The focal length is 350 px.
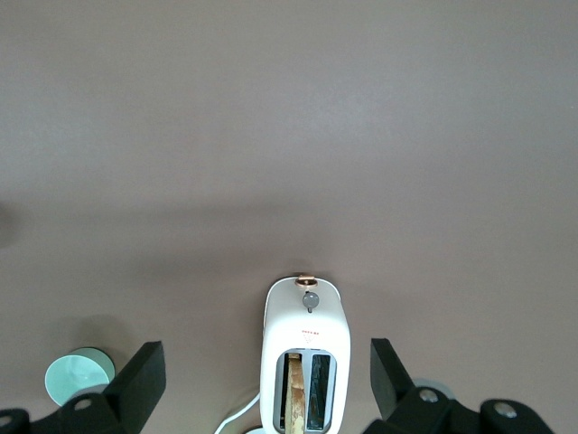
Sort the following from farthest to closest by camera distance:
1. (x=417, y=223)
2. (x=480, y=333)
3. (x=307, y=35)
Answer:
1. (x=480, y=333)
2. (x=417, y=223)
3. (x=307, y=35)

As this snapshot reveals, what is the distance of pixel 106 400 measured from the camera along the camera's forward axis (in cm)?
11.1

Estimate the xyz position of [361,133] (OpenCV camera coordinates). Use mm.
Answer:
(121, -146, 601)

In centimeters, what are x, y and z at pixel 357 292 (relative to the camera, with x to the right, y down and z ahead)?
(12.4, 13.9, 65.8)

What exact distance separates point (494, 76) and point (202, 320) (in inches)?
26.66

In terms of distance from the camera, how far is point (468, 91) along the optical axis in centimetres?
58.7

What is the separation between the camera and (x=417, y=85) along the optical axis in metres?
0.586

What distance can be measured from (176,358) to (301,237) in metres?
0.347

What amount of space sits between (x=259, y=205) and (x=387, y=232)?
237 mm

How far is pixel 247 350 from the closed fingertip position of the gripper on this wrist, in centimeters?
56.0

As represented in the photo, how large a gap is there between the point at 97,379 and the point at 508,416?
0.759m

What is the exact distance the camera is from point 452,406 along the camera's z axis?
101mm

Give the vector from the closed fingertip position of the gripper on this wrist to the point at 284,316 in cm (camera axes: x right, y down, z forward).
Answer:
(0.1, 8.8, 36.0)

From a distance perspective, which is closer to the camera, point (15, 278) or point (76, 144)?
point (76, 144)

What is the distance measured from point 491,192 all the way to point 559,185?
0.395ft

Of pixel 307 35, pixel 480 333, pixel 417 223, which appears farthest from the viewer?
pixel 480 333

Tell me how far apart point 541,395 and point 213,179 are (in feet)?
2.531

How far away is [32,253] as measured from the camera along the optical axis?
0.647 metres

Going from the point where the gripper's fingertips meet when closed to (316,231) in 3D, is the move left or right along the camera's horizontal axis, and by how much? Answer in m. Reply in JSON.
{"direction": "right", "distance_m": 0.057}

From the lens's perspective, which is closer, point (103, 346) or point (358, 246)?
point (358, 246)

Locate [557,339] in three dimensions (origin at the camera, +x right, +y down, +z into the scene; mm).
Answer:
(518, 235, 673)

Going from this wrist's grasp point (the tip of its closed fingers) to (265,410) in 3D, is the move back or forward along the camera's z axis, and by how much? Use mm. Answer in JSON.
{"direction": "forward", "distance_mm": 375}

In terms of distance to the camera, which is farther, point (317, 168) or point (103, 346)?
point (103, 346)

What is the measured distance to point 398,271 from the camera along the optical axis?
0.649m

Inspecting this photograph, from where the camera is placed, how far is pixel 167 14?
0.567 m

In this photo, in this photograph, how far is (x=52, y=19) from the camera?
0.569m

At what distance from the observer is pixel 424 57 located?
22.72 inches
